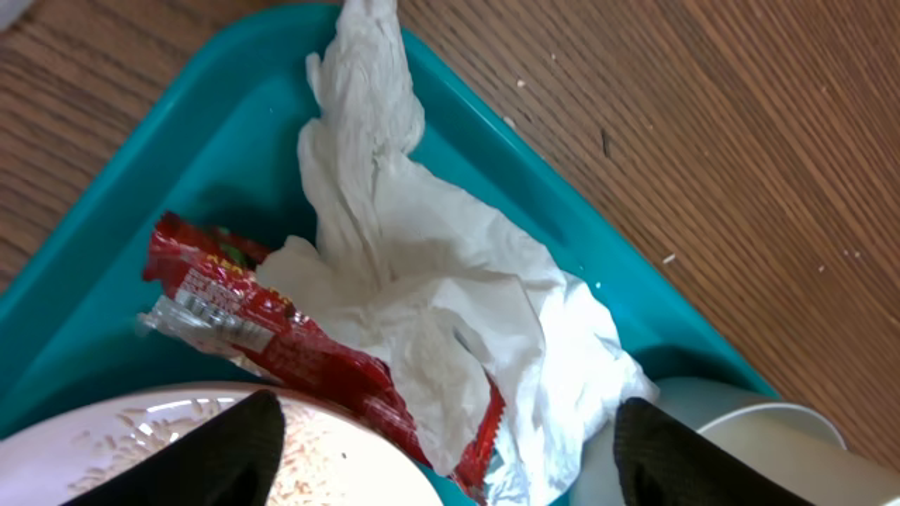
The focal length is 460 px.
The teal tray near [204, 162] sits 11.3 centimeters from the gripper's fingertips.
The fingertips would draw even with the white plate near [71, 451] after a forward move of 3.5 centimeters.
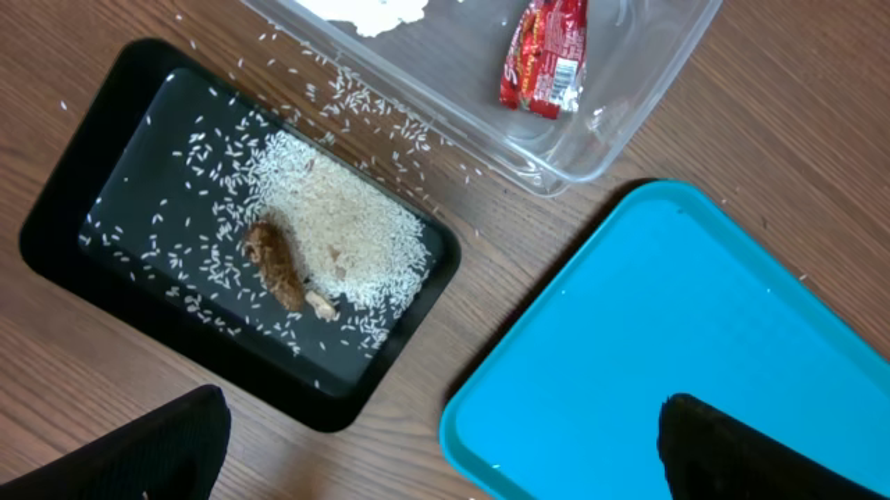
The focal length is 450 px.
The black tray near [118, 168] sits 36.1 centimeters from the gripper's fingertips.
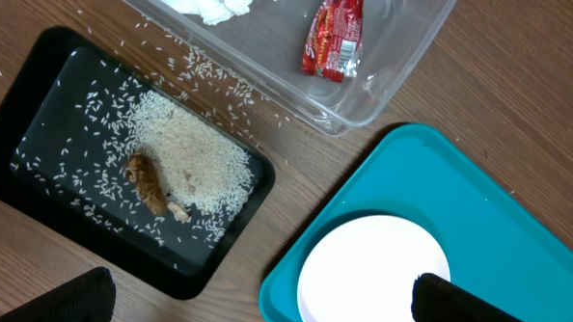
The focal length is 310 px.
The black tray near [38, 120] sits 36.2 centimeters from the gripper's fingertips.
